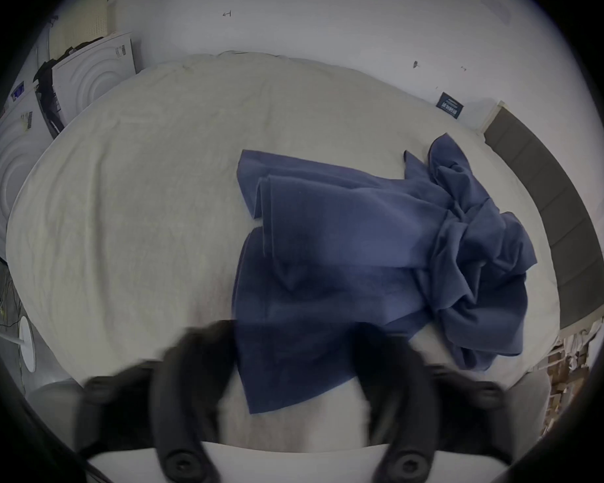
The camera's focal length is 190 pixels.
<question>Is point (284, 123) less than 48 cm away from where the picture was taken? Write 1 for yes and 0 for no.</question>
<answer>1</answer>
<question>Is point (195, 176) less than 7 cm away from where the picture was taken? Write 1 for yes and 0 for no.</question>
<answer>0</answer>
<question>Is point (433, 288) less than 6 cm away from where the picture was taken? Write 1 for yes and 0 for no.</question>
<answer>0</answer>
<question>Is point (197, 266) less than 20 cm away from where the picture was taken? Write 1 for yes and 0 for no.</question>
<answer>1</answer>
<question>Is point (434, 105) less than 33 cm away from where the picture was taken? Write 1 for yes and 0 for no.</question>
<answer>0</answer>
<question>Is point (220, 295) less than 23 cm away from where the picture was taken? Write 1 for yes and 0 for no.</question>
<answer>1</answer>
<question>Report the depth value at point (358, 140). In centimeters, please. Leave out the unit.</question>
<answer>23.2</answer>
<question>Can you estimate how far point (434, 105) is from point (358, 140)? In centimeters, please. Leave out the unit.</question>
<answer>105.4</answer>
